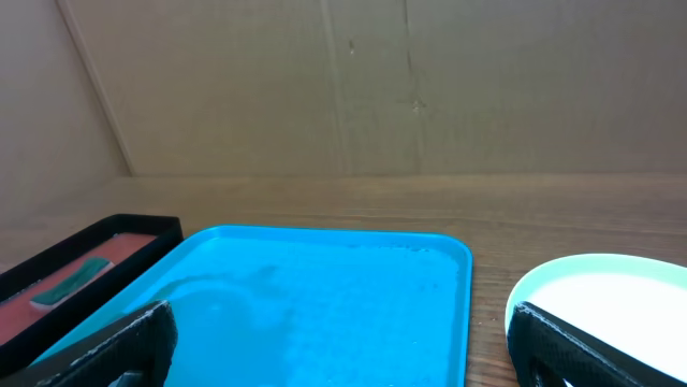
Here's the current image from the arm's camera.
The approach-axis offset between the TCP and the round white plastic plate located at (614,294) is 168 mm.
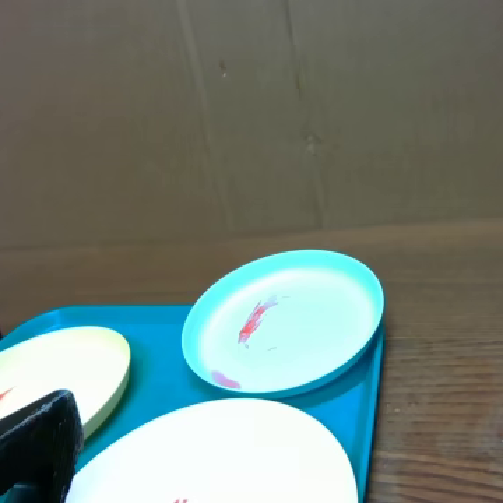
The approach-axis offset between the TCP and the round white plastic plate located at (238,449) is 151 mm.
